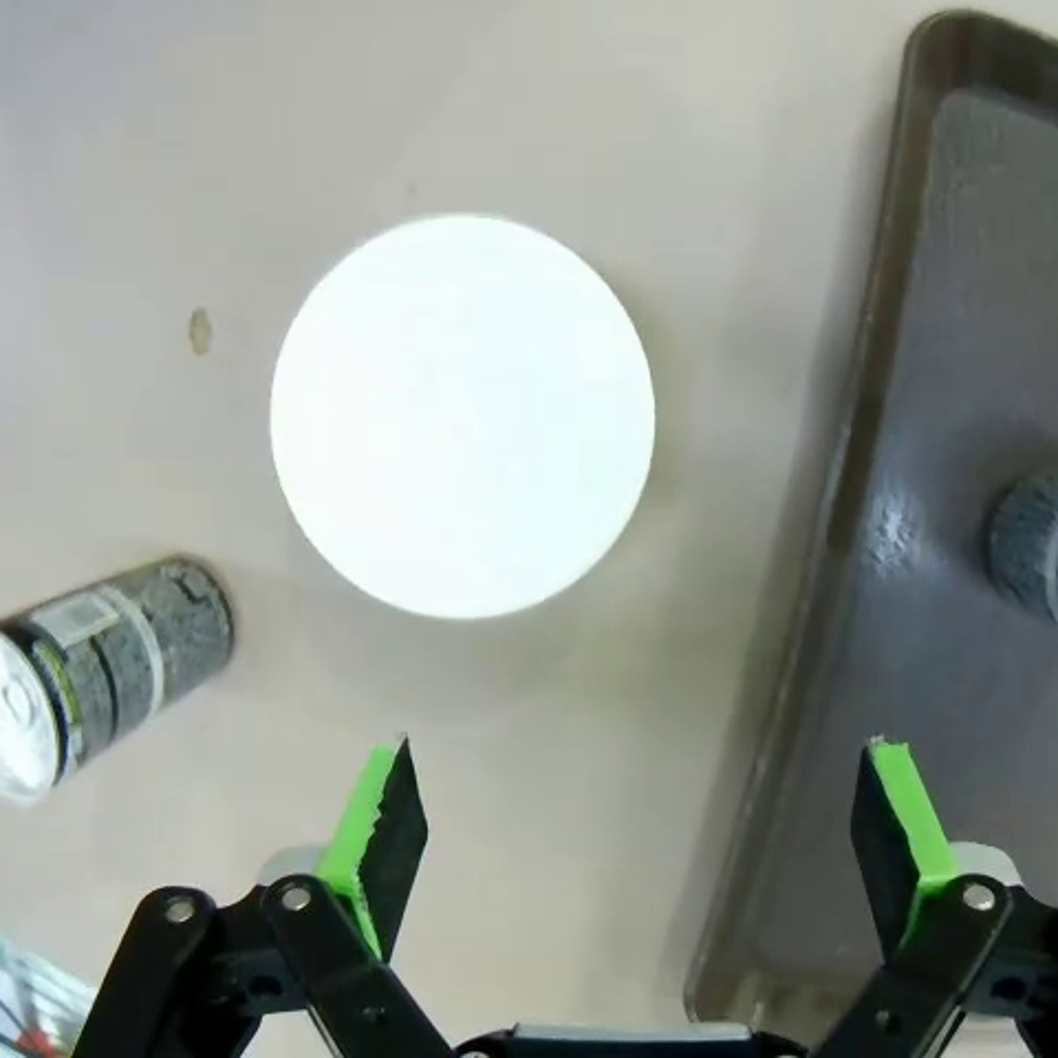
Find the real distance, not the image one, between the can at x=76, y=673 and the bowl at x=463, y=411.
13.7 cm
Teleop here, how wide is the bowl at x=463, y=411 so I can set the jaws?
11.4 cm
